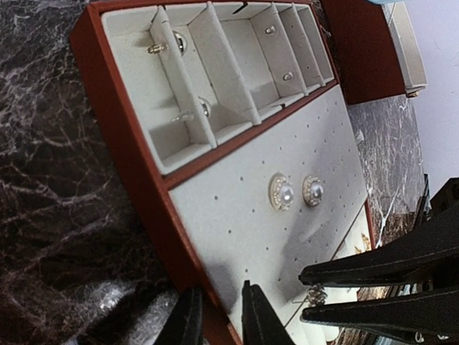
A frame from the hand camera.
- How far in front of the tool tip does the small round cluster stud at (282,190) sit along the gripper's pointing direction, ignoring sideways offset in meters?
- 0.037 m
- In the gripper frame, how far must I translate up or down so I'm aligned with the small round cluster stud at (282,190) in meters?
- Up 0.022 m
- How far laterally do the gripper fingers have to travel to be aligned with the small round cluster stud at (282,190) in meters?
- Right 0.025 m
